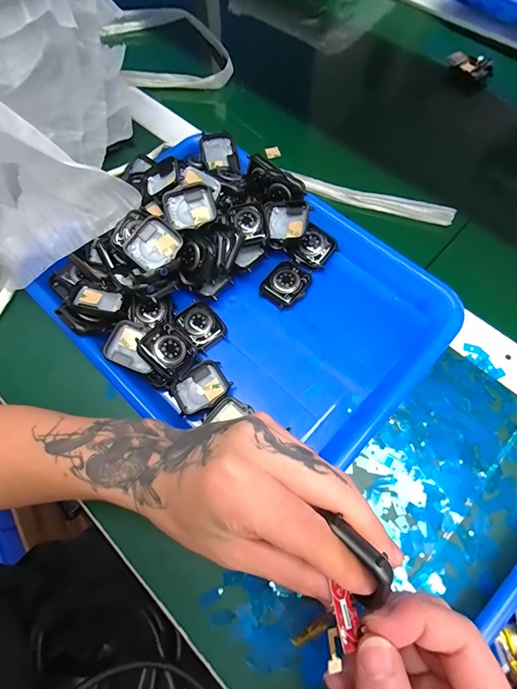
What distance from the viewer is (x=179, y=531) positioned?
172 mm

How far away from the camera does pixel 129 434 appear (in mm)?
214

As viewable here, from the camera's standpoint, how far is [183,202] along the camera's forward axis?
31.1 cm

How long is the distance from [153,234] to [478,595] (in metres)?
0.363

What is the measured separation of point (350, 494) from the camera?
0.523ft

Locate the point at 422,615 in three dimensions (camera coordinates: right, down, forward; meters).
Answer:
(0.070, 0.116, 0.150)

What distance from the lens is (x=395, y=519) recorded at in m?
0.260

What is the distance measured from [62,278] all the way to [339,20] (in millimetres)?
687

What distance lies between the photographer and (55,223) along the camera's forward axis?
0.293 metres

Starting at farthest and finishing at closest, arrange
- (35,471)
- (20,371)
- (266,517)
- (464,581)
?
(20,371) → (464,581) → (35,471) → (266,517)

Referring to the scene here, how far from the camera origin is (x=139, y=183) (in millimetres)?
343

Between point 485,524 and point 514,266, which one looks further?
point 514,266

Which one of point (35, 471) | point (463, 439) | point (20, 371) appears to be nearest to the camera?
point (35, 471)

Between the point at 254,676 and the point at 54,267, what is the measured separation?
0.345 m

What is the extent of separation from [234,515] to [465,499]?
0.209 m

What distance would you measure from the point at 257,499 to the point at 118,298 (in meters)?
0.239

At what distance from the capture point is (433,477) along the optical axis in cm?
26.8

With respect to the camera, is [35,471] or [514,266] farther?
[514,266]

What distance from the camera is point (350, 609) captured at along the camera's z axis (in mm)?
157

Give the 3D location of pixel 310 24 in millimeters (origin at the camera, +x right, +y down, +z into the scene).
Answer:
(94, -576, 630)

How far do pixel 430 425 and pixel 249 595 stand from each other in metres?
0.187

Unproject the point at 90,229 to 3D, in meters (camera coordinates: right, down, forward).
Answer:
(-0.145, -0.099, 0.302)

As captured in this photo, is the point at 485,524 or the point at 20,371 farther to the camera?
the point at 20,371
